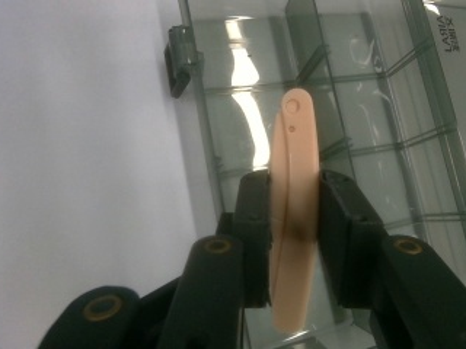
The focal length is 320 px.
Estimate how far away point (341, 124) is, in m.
0.151
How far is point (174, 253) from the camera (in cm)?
16.5
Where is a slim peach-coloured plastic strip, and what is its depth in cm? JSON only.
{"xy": [293, 166], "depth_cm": 8.2}
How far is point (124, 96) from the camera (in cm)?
17.1
